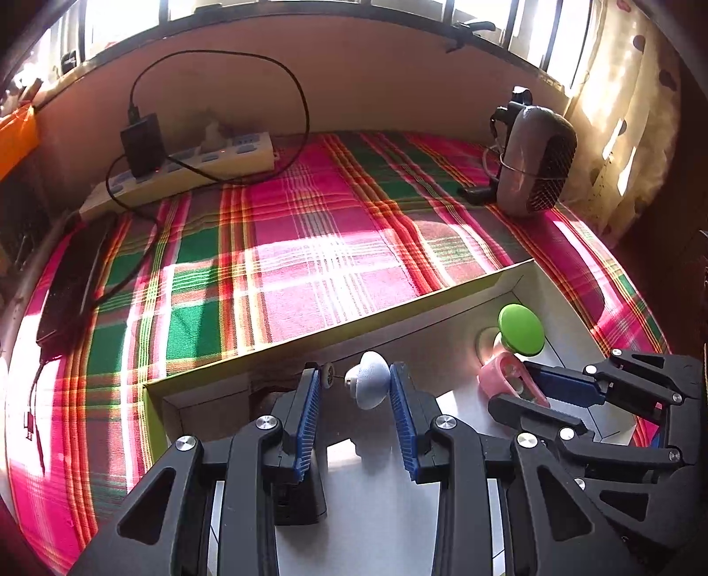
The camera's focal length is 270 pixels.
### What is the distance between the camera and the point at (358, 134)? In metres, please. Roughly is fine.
0.37 metres

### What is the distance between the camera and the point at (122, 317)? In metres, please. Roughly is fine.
0.14 metres

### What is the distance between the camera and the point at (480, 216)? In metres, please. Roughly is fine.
0.26 metres

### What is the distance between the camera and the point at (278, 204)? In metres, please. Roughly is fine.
0.23 metres

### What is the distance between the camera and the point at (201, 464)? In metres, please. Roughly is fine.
0.06 metres

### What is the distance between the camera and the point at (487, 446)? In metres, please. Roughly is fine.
0.07 metres

